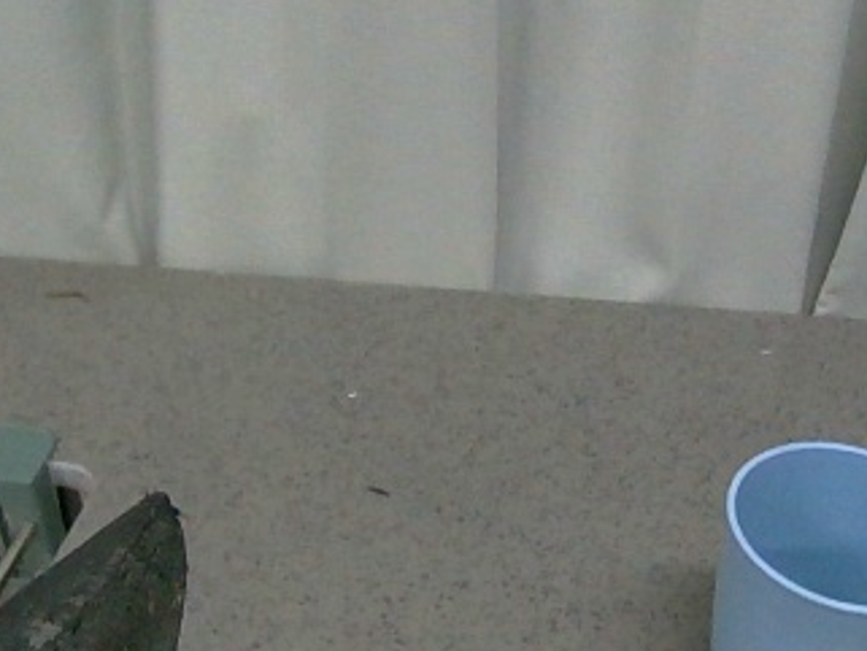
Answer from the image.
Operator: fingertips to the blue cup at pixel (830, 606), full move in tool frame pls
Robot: Right by 8.1 cm / down by 16.4 cm / forward by 16.0 cm
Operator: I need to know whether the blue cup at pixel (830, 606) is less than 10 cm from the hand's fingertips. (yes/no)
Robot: No
